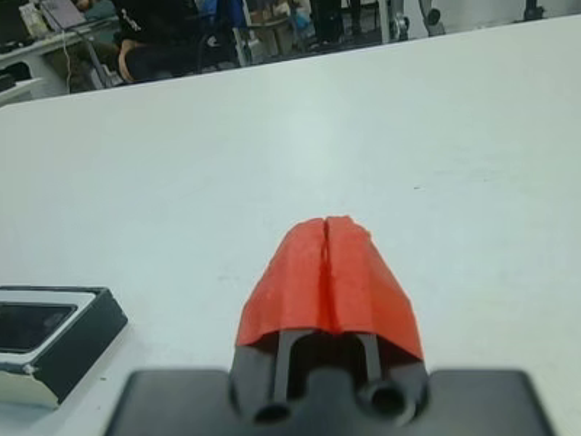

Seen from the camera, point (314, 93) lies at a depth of 49.1 cm.
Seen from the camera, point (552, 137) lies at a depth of 27.8 cm.
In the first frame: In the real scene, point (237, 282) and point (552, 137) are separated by 22.3 cm, point to point.
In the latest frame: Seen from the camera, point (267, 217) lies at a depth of 27.6 cm.
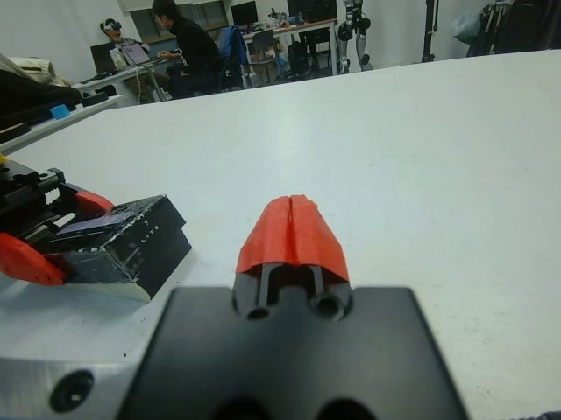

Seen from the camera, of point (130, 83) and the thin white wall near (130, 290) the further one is point (130, 83).
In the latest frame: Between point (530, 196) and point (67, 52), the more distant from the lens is point (67, 52).
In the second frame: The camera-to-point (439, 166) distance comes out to 21.6 cm.
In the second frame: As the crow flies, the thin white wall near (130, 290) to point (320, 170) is 18.3 cm.
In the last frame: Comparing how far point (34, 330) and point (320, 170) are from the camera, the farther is point (320, 170).
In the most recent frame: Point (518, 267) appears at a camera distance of 13.3 cm.
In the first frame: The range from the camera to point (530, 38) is 49.2 cm.
